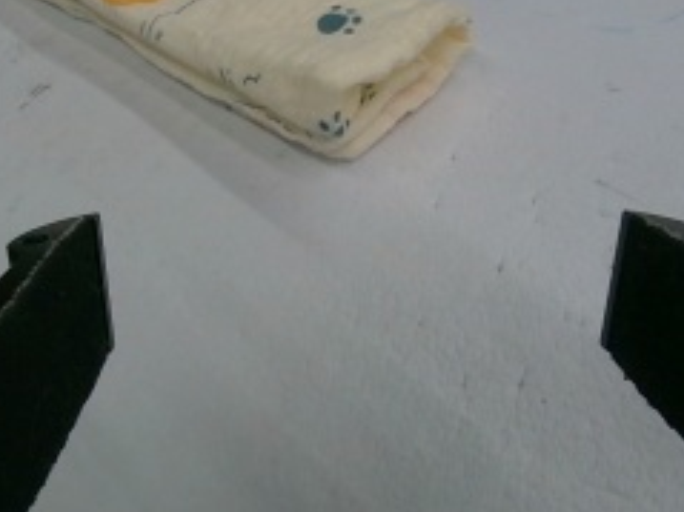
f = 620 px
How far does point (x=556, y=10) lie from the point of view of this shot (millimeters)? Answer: 235 millimeters
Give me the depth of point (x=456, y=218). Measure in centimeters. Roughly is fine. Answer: 19 centimeters
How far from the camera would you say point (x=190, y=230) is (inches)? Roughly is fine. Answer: 8 inches
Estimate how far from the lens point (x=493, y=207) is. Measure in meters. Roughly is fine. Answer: 0.19 meters
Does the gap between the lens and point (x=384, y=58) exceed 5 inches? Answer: Yes
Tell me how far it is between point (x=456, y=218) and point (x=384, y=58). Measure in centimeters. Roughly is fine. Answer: 5 centimeters
